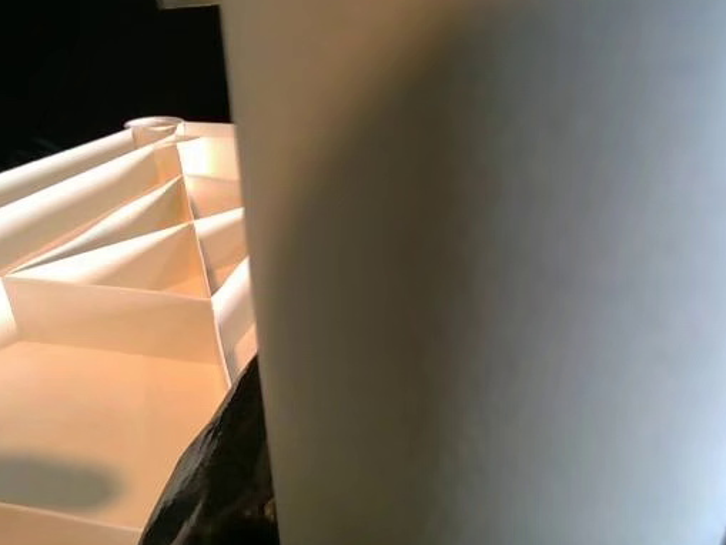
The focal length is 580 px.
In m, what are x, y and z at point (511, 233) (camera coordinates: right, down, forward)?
(0.012, -0.003, 0.045)

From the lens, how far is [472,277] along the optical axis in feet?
0.154

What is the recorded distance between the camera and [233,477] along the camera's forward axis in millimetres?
62

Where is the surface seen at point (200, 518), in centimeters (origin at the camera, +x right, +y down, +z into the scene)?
(-1.6, 2.5, 5.9)

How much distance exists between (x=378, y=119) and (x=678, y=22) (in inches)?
0.88

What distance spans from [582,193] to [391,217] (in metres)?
0.015

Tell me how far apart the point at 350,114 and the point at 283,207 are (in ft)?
0.036

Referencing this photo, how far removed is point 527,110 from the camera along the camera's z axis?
4.2 centimetres

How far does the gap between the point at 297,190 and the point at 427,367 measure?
1.9 cm

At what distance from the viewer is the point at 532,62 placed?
0.041m

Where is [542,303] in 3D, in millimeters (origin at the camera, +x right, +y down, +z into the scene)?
(15, 3, 47)

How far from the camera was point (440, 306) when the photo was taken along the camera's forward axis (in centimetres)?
4.8

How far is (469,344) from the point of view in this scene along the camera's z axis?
49 mm

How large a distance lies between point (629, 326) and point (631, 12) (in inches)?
0.97

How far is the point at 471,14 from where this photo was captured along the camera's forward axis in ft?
0.134

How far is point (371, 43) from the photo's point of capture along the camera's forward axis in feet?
0.143

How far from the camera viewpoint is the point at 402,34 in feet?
0.140
